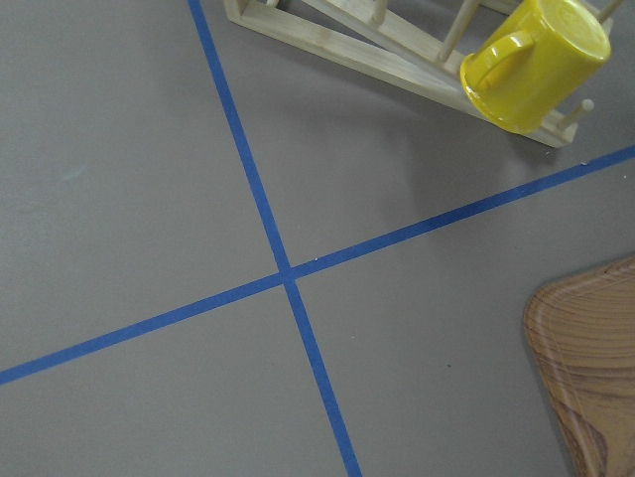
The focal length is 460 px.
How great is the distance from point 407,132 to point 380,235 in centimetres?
9.1

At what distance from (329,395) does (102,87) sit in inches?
12.64

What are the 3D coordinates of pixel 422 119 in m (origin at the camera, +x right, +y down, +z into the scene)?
(0.089, -0.103, 0.393)

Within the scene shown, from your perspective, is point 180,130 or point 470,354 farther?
point 180,130

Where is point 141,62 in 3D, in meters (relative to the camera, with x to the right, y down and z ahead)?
(-0.153, -0.155, 0.401)

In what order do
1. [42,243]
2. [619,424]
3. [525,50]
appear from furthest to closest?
[42,243] → [619,424] → [525,50]

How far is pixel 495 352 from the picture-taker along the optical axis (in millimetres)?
364

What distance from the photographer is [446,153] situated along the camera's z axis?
388 mm

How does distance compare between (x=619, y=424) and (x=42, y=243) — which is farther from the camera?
(x=42, y=243)

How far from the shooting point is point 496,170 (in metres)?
0.386

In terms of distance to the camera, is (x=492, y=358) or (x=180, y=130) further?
(x=180, y=130)

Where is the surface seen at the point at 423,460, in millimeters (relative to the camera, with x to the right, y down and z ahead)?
(81, 168, 352)

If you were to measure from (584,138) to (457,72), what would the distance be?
0.444 ft

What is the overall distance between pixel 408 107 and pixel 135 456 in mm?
356

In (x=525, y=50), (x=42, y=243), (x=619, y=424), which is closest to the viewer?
(x=525, y=50)

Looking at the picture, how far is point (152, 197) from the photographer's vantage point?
0.383 metres

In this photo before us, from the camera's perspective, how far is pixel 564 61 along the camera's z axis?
0.928ft

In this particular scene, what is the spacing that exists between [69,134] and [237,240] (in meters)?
0.171

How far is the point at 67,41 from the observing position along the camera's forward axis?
15.88 inches

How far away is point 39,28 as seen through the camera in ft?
1.329

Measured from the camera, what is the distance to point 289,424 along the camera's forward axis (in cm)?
35.6

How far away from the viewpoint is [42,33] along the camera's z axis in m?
0.405

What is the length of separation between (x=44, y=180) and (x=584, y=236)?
0.451 meters
